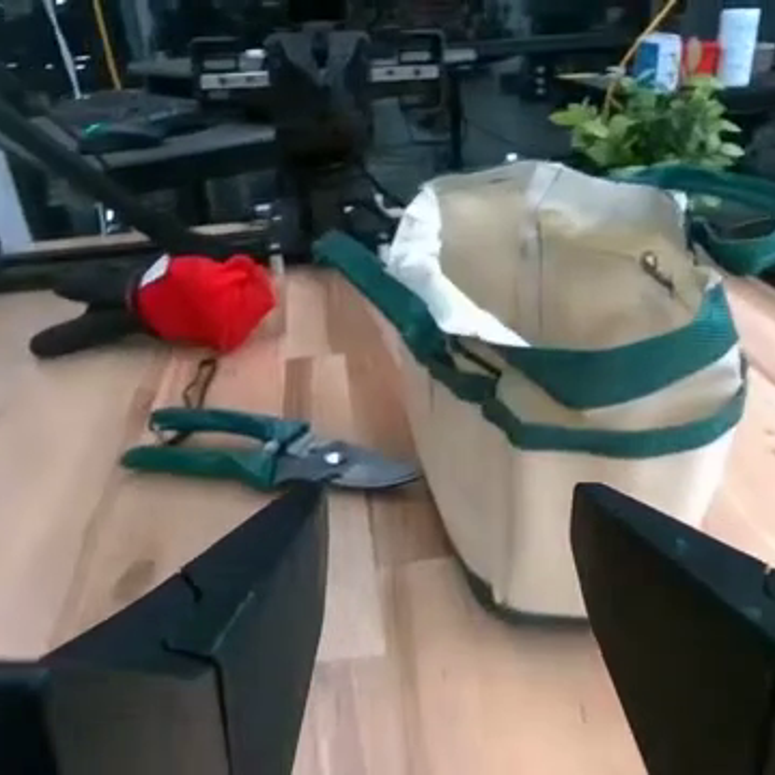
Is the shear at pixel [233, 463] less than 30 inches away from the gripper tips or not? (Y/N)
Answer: Y
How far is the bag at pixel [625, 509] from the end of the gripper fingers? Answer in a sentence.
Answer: The Euclidean distance from the gripper fingertips to the bag at pixel [625, 509] is 25 millimetres.
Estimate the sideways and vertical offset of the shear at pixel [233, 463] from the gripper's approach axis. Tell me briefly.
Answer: Go 100 millimetres to the left and 115 millimetres down.
